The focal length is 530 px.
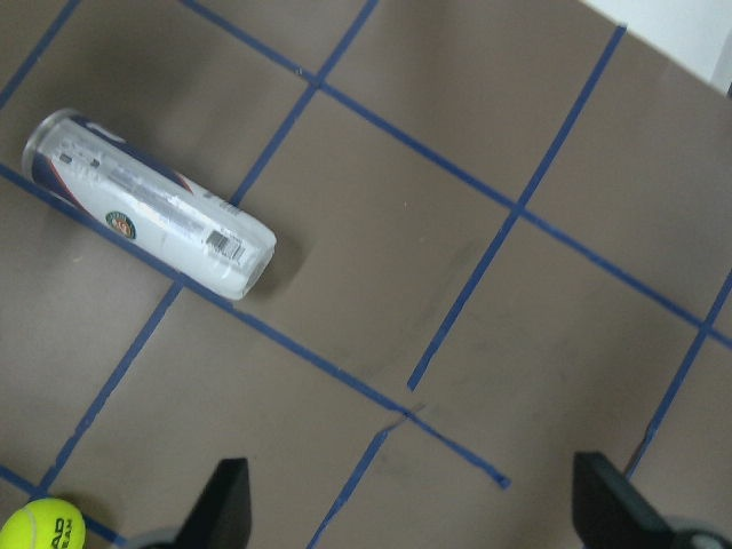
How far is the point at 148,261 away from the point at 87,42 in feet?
0.728

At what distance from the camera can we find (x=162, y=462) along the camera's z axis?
1.646 ft

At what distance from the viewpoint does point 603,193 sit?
0.551 metres

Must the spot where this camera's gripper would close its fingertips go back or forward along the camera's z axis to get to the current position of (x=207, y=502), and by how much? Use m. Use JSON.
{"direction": "back", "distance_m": 0.040}

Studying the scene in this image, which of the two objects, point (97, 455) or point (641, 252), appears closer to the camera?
point (97, 455)

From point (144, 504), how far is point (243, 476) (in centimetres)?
43.3

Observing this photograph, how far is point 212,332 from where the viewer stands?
1.679 feet

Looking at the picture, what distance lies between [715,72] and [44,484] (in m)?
0.796

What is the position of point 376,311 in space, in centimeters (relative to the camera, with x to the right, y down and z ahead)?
(0.9, 3.5, 52.5)

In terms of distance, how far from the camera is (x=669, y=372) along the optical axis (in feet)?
1.797

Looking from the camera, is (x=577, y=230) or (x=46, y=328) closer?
(x=46, y=328)

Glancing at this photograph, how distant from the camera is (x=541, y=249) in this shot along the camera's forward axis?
543mm

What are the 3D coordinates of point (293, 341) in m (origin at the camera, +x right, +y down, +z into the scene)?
(-0.072, 0.063, 0.518)

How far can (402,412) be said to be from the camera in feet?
1.714

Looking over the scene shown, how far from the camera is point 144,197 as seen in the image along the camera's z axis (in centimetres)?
44.1

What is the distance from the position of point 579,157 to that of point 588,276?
0.124 meters

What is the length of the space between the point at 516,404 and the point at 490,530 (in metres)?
0.126

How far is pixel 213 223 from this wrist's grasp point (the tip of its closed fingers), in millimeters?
335

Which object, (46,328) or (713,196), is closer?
(46,328)

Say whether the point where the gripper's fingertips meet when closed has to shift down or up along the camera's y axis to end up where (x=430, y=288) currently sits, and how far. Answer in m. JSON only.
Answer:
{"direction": "up", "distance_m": 0.045}

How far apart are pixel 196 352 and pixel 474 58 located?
0.406 meters

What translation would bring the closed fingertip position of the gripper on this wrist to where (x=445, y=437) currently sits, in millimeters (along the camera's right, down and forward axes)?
(65, 102, 365)

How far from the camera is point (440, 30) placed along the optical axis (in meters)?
0.546

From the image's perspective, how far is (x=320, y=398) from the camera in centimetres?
51.7

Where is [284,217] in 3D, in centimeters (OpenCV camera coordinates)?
(-8.2, -5.7, 52.3)
